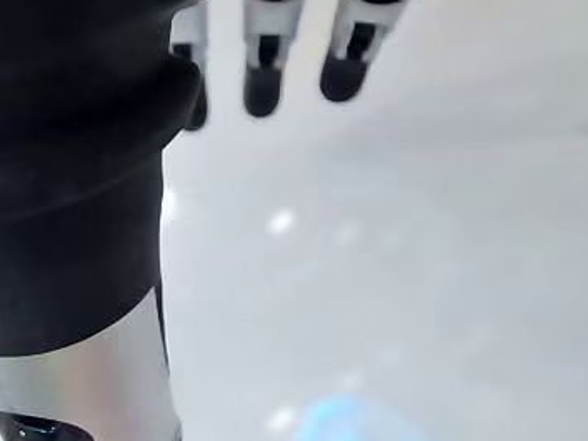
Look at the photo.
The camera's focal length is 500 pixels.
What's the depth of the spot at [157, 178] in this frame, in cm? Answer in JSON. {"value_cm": 7.2}
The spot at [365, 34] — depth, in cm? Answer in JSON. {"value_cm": 15.0}
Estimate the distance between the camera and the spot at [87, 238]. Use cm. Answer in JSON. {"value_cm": 6.3}
